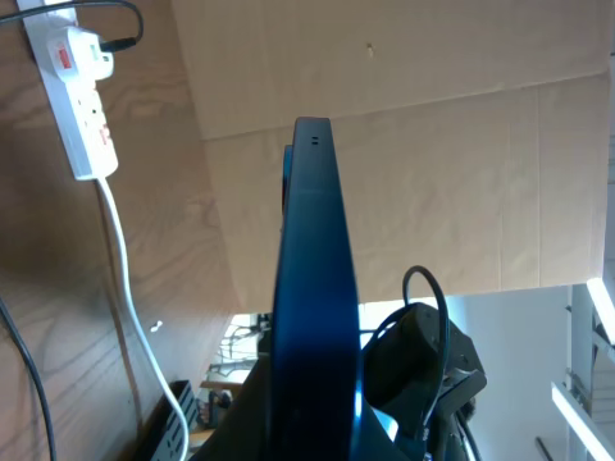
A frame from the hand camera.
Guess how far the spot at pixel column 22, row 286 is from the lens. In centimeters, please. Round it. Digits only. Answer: 36
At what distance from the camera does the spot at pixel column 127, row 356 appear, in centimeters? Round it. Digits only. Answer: 51
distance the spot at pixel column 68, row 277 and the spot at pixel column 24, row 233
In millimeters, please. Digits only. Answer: 68
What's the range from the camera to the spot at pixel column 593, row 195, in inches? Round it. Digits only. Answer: 32
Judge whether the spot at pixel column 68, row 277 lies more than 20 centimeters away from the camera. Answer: Yes.
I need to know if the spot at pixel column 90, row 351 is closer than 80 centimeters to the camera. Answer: Yes.
